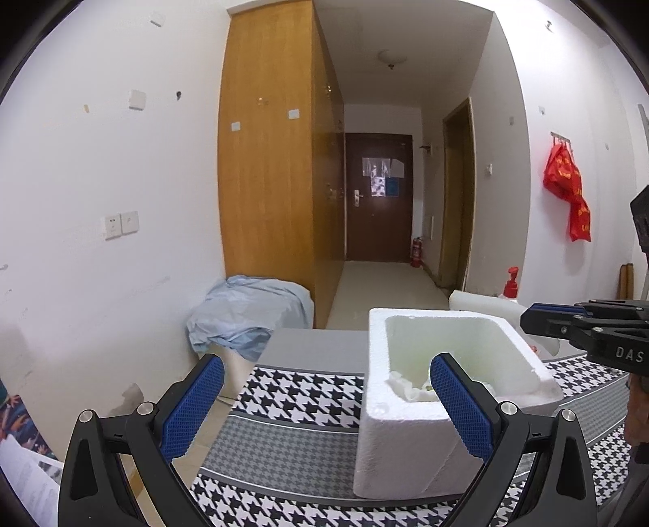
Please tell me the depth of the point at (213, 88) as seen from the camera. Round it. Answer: 3 feet
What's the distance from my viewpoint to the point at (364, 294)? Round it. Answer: 9 feet
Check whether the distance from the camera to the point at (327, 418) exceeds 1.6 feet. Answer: Nope
